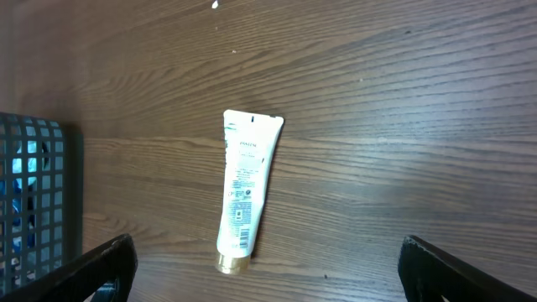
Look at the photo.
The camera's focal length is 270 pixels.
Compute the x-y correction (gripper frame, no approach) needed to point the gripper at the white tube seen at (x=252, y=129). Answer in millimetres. left by 19 mm / down by 52 mm
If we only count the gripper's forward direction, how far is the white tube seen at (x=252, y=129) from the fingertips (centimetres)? 26.1 cm
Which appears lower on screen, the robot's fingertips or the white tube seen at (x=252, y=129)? the robot's fingertips
